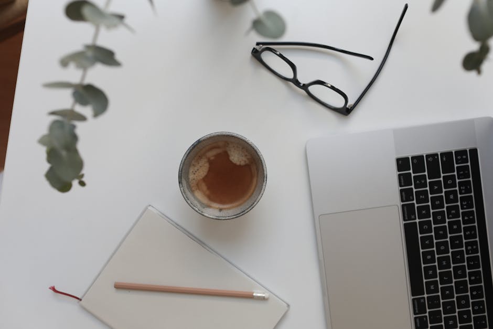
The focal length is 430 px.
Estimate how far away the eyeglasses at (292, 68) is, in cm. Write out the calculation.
Edges: (251, 54), (405, 14)
Real size across the view ≈ 28.8 cm
Apparent size = √((405 - 251)² + (54 - 14)²) = 159 px
Depth = focal length × real size / apparent size = 430 × 28.8 / 159 = 77.9 cm
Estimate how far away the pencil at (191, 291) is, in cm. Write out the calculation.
Edges: (113, 284), (269, 296)
Real size across the view ≈ 28.2 cm
Apparent size = √((269 - 113)² + (296 - 284)²) = 156 px
Depth = focal length × real size / apparent size = 430 × 28.2 / 156 = 77.7 cm
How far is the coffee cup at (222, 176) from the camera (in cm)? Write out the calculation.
Edges: (178, 176), (267, 176)
Real size across the view ≈ 15.6 cm
Apparent size = 267 - 178 = 89 px
Depth = focal length × real size / apparent size = 430 × 15.6 / 89 = 75.4 cm
